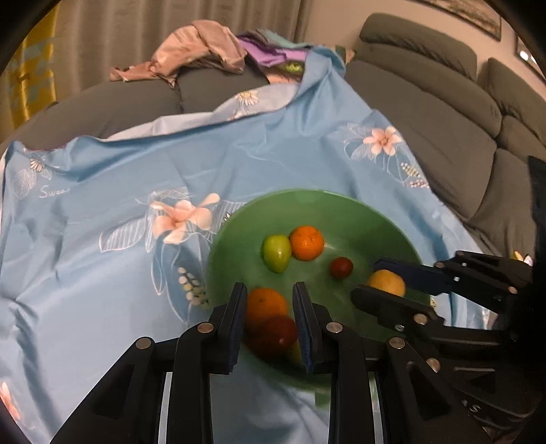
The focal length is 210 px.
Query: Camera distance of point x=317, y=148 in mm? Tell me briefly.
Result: Close to 508 millimeters.
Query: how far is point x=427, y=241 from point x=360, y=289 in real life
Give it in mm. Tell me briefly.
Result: Just about 329 millimeters.
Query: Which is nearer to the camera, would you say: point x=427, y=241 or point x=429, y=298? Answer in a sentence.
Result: The closer one is point x=429, y=298.
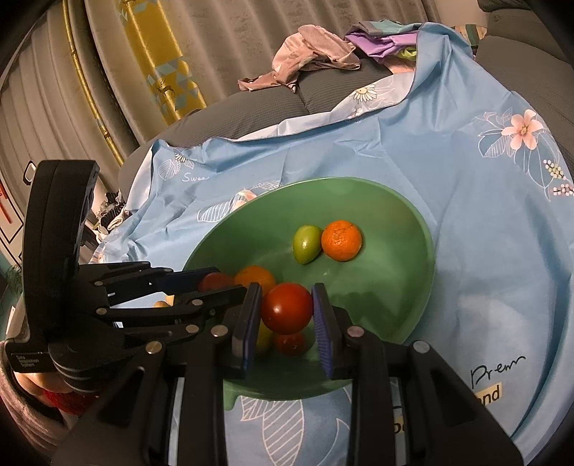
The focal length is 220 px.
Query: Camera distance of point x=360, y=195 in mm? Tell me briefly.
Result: Close to 200 millimeters.
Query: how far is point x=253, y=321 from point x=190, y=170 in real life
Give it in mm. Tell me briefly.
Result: Just about 648 millimeters.
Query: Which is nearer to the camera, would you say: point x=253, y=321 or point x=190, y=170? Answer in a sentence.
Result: The closer one is point x=253, y=321.
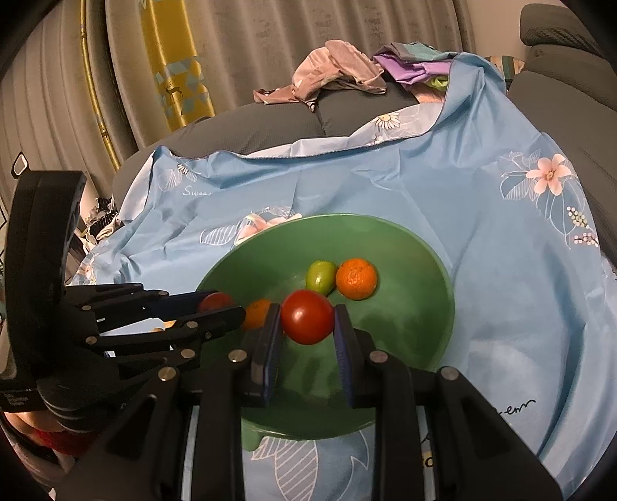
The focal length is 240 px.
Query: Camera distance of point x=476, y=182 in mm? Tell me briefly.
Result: Close to 377 millimeters.
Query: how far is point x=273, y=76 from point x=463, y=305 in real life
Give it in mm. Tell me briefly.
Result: Just about 1058 millimeters.
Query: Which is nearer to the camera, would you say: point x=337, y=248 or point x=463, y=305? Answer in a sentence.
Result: The closer one is point x=463, y=305.
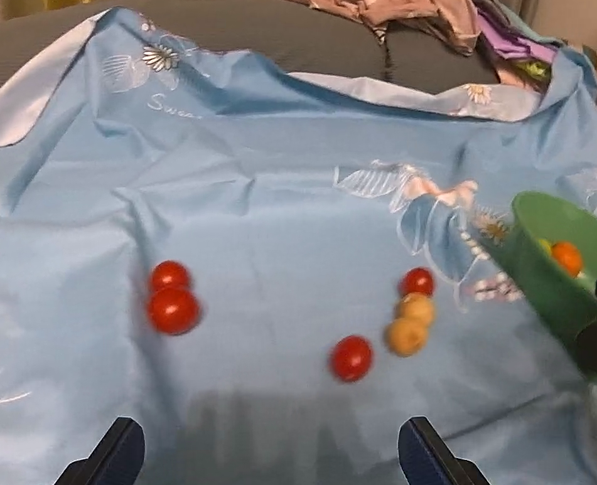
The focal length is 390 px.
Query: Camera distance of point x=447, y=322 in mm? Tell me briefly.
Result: Close to 274 millimeters.
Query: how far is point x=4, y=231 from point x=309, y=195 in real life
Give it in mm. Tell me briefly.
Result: Just about 276 millimeters.
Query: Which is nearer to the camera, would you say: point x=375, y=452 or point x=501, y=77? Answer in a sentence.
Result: The closer one is point x=375, y=452.
